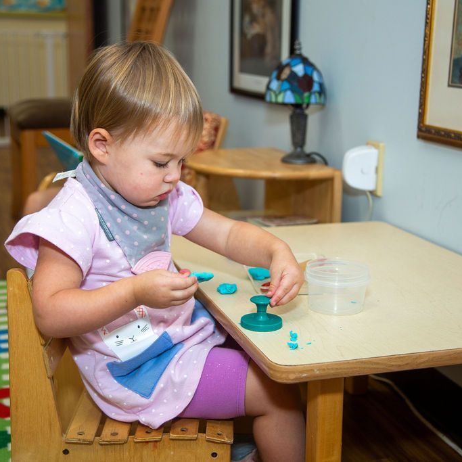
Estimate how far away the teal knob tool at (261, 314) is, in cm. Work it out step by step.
Edge pixels: (239, 322), (282, 322)
Actual size parallel to the image plane ~ 6.3 cm
Size in the image = 282 - 239 = 43 px
Focal length ~ 700 px
Depth = focal length * actual size / size in the image = 700 * 6.3 / 43 = 102.6 cm
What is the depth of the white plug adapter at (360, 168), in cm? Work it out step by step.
Edge pixels: (363, 145), (363, 191)
Actual size parallel to the image plane ~ 11.9 cm
Size in the image = 191 - 145 = 46 px
Depth = focal length * actual size / size in the image = 700 * 11.9 / 46 = 181.1 cm
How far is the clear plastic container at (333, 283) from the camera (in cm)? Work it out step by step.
Edge pixels: (305, 278), (369, 278)
Actual size parallel to the image plane ~ 10.0 cm
Size in the image = 369 - 305 = 64 px
Depth = focal length * actual size / size in the image = 700 * 10.0 / 64 = 109.4 cm
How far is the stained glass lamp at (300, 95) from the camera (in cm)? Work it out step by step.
Edge pixels: (297, 41), (299, 164)
Actual size parallel to the image plane ~ 34.2 cm
Size in the image = sqrt((299 - 297)**2 + (164 - 41)**2) = 123 px
Depth = focal length * actual size / size in the image = 700 * 34.2 / 123 = 194.6 cm
